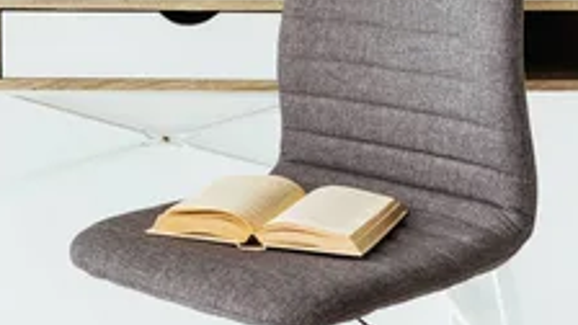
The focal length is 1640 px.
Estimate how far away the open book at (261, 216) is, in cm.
202.7
